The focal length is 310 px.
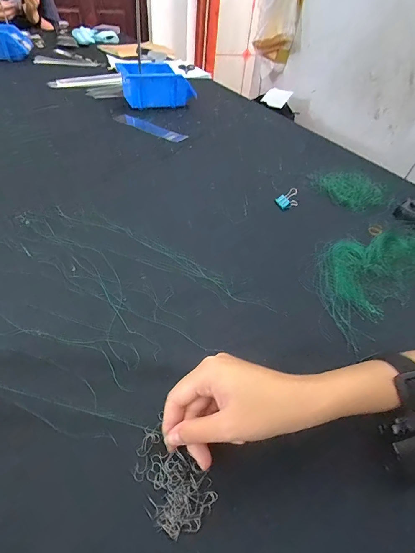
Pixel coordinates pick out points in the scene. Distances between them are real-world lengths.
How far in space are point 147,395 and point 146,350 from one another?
0.149 ft

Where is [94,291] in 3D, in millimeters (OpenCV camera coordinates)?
(-133, 17, 366)

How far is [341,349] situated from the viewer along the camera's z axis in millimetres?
339

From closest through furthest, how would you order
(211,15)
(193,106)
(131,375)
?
(131,375), (193,106), (211,15)

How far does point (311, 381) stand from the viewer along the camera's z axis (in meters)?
0.24

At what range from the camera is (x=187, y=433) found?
9.25 inches

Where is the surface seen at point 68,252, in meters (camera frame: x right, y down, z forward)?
(-0.180, -0.032, 0.403)

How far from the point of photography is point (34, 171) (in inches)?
20.77

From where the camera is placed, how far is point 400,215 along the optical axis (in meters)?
0.48

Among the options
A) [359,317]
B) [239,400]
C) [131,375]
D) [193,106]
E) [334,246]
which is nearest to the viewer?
[239,400]

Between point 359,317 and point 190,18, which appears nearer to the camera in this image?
point 359,317

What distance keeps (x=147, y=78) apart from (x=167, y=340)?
0.66 m

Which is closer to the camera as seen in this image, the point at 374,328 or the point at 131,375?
the point at 131,375

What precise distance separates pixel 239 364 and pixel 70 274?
0.25 meters

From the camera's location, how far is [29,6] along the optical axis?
4.070ft

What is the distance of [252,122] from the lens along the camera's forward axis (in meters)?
0.73

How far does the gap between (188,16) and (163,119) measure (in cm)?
172.1

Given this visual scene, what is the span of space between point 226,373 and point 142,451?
0.10 metres

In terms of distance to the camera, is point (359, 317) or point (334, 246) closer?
point (359, 317)

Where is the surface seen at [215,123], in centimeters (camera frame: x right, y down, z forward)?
(1.9, -36.0, 73.4)

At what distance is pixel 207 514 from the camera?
0.23 meters

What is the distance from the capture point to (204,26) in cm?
194.0

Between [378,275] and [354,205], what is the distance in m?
0.15
